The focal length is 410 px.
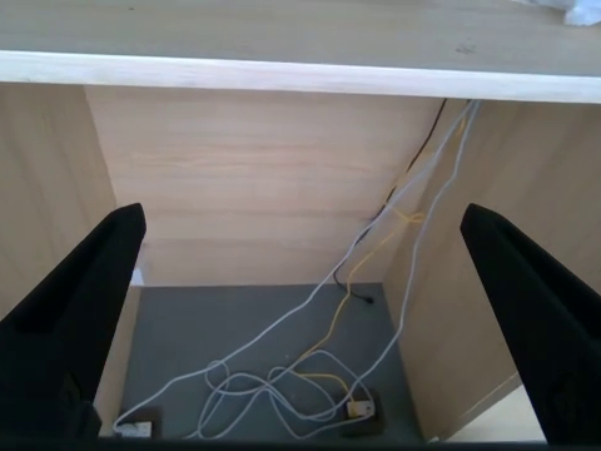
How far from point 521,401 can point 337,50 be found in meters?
0.78

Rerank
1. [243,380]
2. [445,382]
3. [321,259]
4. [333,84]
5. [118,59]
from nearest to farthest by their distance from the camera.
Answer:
[118,59] → [333,84] → [445,382] → [243,380] → [321,259]

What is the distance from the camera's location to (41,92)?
0.61 meters

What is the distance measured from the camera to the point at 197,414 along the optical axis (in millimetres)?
1025

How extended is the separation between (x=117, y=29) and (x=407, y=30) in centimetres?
19.1

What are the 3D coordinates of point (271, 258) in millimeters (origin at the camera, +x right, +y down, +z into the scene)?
(-82, 99, 1188)

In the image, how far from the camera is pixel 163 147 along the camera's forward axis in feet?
2.88

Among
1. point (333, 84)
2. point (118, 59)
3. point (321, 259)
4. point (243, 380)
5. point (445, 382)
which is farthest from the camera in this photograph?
point (321, 259)

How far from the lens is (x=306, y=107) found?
2.795 feet

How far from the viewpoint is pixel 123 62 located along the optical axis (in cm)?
22.9

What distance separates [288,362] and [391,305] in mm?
350

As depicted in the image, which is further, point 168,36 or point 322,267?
point 322,267

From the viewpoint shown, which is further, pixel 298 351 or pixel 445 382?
pixel 298 351

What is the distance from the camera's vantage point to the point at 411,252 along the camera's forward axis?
1134mm

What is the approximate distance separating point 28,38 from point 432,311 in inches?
38.10

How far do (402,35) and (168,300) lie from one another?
1.08 meters

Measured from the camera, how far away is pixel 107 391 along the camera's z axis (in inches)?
36.97

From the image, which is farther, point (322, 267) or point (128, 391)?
point (322, 267)

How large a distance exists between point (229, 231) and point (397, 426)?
0.65 meters

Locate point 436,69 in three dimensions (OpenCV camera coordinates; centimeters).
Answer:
(8.0, -9.2, 25.7)

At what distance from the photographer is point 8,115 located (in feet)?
1.70

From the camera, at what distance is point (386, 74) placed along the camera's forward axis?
0.826ft

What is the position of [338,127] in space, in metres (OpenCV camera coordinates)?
(0.081, -0.203, 0.896)
